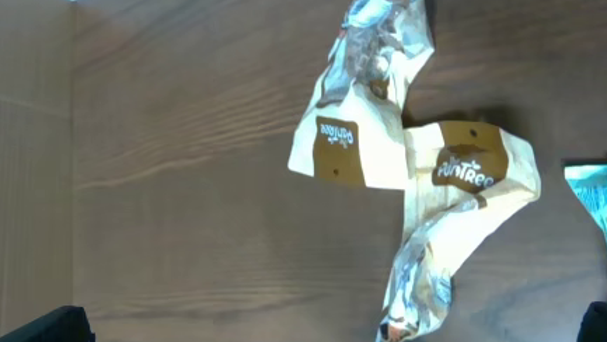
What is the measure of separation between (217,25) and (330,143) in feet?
0.865

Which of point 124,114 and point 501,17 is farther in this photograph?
point 124,114

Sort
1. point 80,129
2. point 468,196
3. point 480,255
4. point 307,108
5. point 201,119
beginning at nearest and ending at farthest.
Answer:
point 468,196 < point 480,255 < point 307,108 < point 201,119 < point 80,129

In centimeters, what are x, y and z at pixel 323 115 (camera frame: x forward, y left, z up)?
(46.3, -2.0, 5.6)

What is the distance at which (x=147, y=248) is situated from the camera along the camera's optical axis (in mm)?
619

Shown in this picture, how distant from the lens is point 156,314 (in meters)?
0.595

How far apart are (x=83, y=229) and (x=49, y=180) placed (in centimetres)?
9.2

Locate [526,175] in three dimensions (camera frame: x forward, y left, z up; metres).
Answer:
(0.342, -0.168, -0.004)

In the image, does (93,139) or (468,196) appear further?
(93,139)

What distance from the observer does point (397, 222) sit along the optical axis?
44.8 centimetres

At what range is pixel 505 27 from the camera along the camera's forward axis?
42.0 cm

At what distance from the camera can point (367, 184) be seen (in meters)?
0.439

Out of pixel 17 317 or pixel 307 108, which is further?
pixel 17 317

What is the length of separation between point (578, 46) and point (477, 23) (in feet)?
0.299

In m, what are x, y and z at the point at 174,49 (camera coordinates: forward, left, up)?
(0.644, 0.182, 0.171)

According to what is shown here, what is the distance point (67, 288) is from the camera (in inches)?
26.90

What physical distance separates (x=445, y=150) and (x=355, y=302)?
175 mm

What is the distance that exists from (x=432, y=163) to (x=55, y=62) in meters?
0.645

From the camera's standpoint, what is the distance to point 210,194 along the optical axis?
575 millimetres

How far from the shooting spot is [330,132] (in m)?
0.457

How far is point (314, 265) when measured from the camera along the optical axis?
1.598 ft

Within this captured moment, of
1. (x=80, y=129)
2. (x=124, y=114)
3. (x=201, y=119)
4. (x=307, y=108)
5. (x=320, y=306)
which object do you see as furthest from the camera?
(x=80, y=129)

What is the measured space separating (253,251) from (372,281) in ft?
0.490
